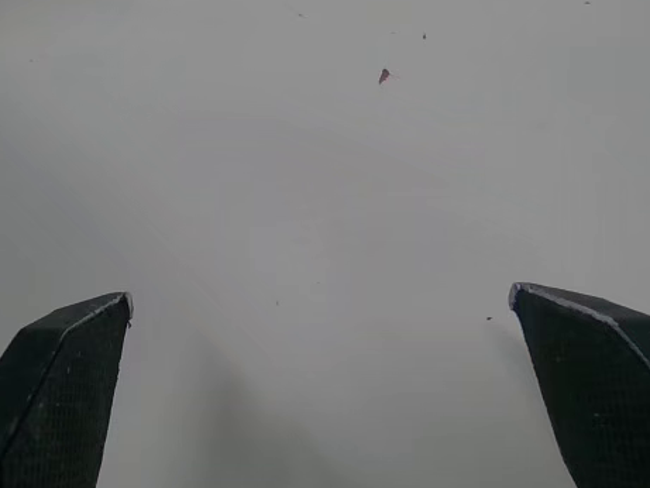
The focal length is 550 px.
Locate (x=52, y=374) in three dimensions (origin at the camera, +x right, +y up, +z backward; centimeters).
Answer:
(-3.4, -1.6, -6.5)

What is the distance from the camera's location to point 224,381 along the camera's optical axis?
0.444ft

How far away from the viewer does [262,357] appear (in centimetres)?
13.8

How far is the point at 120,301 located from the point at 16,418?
1.53 inches

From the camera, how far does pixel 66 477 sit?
68 mm

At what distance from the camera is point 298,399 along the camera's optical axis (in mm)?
132

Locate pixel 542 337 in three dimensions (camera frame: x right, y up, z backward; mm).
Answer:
(37, -16, -96)

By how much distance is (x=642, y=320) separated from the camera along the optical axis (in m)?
0.078

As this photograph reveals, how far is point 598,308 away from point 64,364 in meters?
0.075

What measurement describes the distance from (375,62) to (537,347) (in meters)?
0.124

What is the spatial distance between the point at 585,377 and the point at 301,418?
0.069 m

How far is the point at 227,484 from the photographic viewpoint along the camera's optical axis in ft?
0.408

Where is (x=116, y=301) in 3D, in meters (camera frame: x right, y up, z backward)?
(-0.037, -0.010, -0.094)

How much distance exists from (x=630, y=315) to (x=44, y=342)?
0.080 meters

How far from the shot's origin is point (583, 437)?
0.271 ft

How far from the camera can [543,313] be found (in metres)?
0.096

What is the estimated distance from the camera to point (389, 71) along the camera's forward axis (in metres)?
0.188
